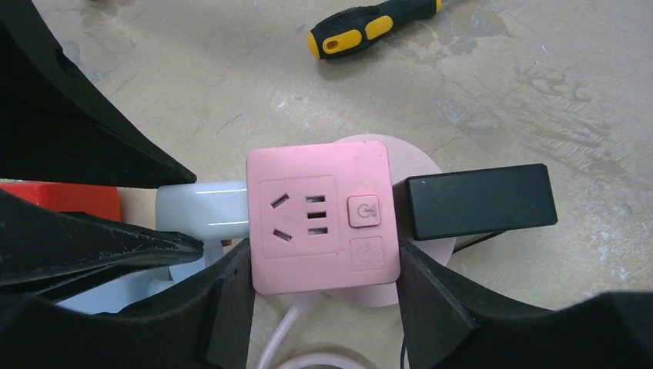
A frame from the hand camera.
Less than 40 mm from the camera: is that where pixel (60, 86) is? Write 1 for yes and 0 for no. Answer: 0
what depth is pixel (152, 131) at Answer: 10.7 in.
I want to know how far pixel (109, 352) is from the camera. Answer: 1.9 in.
